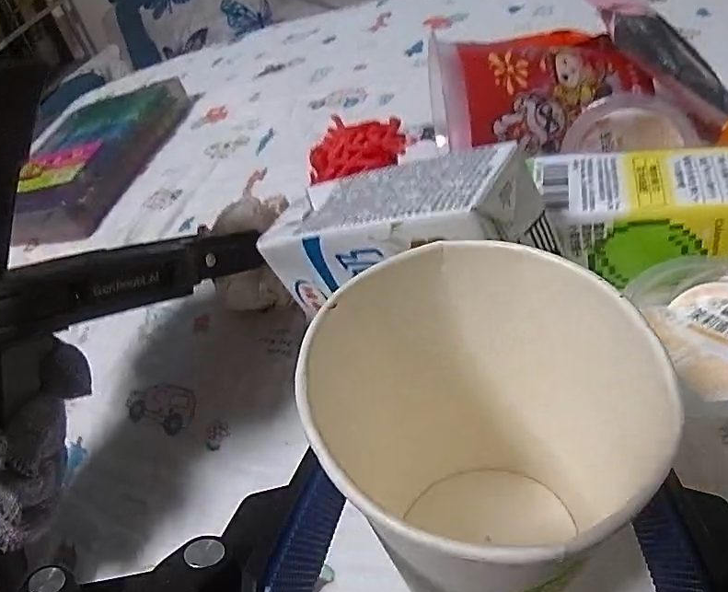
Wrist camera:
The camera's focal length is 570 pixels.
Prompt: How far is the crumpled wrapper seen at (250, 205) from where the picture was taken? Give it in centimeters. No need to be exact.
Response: 29 centimeters.

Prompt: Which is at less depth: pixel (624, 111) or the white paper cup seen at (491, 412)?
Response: The white paper cup seen at (491, 412).

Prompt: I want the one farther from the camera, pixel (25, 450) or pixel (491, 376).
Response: Pixel (25, 450).

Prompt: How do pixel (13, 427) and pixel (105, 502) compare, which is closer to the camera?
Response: Pixel (13, 427).

